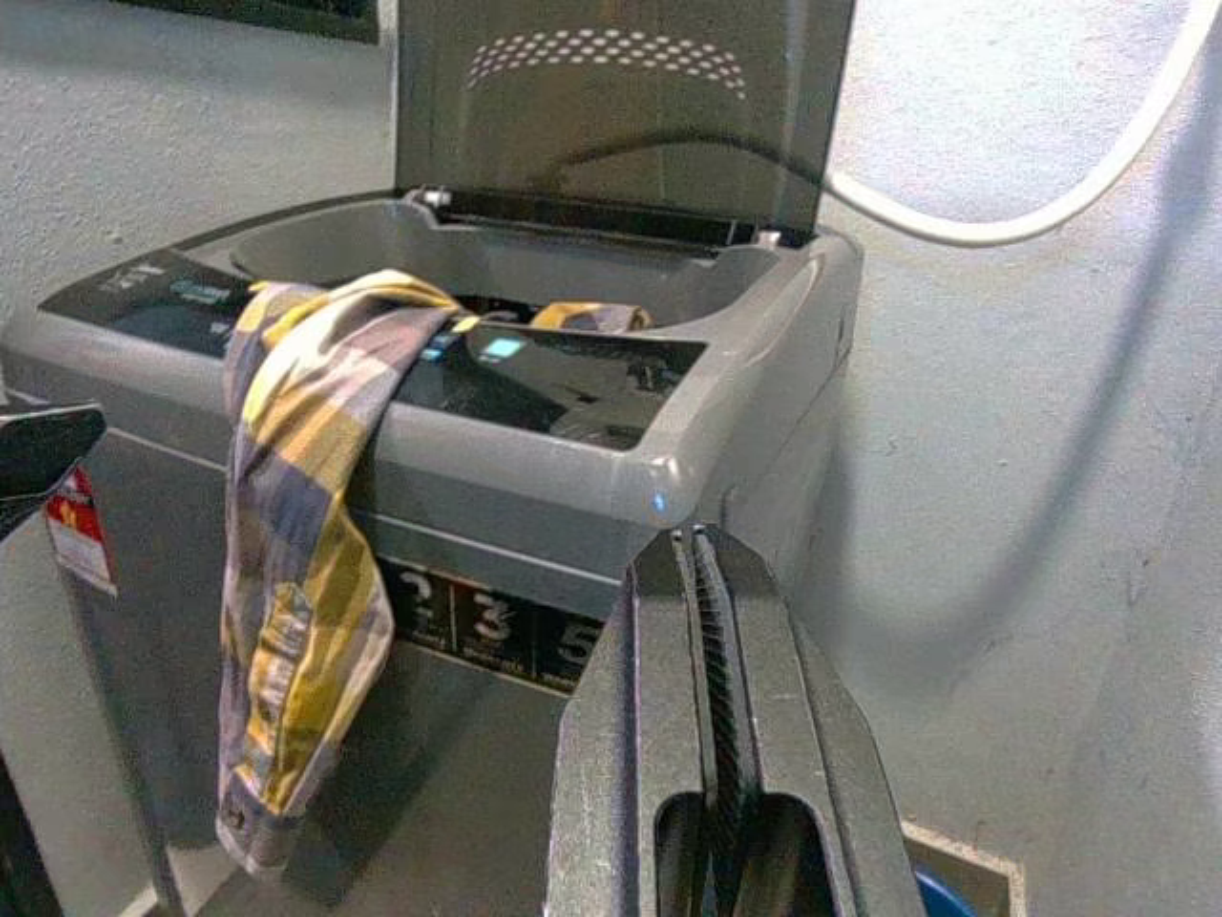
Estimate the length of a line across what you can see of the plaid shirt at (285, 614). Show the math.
Physical size ≈ 30.0 cm
Endpoints: (237, 860), (352, 283)
Size in the image = √((352 - 237)² + (860 - 283)²) = 588 px
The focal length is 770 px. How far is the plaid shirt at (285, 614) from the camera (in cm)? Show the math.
Distance = focal length × physical size / size in the image = 770 × 30.0 / 588 = 39.3 cm
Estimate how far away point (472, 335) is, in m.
0.41
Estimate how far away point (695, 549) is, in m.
0.10
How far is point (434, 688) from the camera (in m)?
0.38
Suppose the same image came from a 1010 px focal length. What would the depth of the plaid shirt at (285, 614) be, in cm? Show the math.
Distance = focal length × physical size / size in the image = 1010 × 30.0 / 588 = 51.5 cm
